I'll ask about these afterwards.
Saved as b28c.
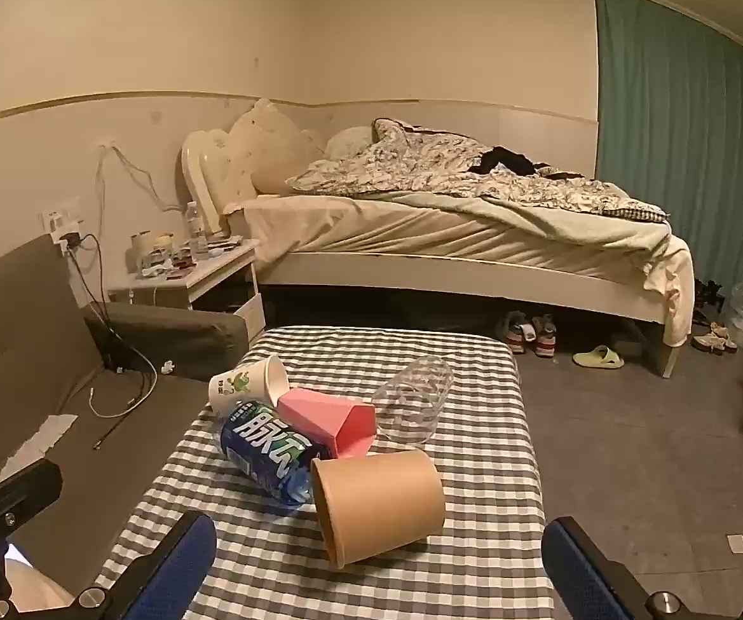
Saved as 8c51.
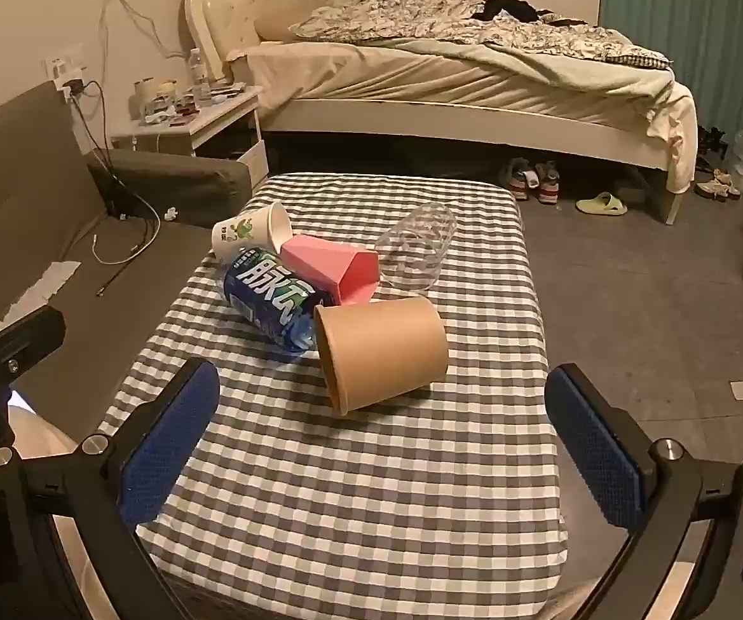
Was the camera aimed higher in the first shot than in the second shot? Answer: yes
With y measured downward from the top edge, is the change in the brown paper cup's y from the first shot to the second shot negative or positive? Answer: negative
